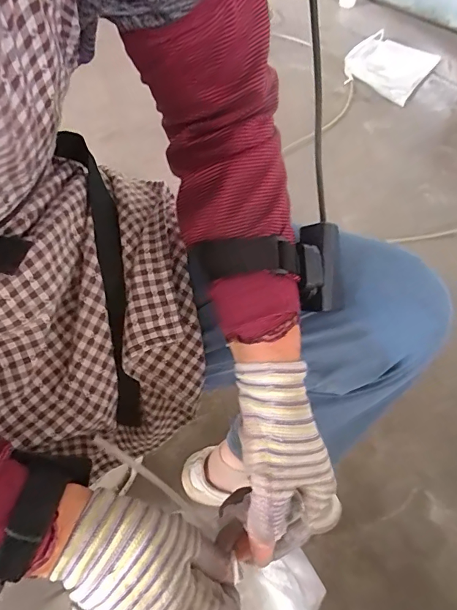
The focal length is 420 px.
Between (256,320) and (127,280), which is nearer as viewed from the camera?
(256,320)

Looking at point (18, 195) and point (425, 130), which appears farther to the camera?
point (425, 130)

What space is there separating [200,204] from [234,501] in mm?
229

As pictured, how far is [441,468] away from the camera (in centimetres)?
73.4

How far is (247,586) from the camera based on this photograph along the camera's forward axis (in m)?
0.32

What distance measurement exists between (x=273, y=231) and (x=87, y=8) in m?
0.17

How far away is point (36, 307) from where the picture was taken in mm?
306

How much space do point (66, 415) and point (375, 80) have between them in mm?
1653

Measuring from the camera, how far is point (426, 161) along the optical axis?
50.23 inches

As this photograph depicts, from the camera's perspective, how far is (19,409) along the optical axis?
1.086 ft

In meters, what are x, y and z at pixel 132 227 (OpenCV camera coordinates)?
(-0.084, -0.068, 0.370)

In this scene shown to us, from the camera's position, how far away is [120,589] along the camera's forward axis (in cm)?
24.7

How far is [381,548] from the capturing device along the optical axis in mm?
677

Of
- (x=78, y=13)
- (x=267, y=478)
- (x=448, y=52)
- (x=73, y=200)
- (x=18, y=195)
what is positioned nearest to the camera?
(x=78, y=13)

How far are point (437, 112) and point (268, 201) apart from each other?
1547mm

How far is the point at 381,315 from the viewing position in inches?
13.81

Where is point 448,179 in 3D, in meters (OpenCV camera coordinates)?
(0.651, -0.372, 1.254)

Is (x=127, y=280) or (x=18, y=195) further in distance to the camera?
(x=127, y=280)

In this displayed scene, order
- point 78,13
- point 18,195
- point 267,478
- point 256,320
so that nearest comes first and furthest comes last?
1. point 78,13
2. point 18,195
3. point 267,478
4. point 256,320

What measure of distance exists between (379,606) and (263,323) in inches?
22.65

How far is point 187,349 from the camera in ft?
1.18

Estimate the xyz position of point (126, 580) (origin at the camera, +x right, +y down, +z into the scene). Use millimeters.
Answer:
(-60, 161, 247)

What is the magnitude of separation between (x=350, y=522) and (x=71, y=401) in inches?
22.12
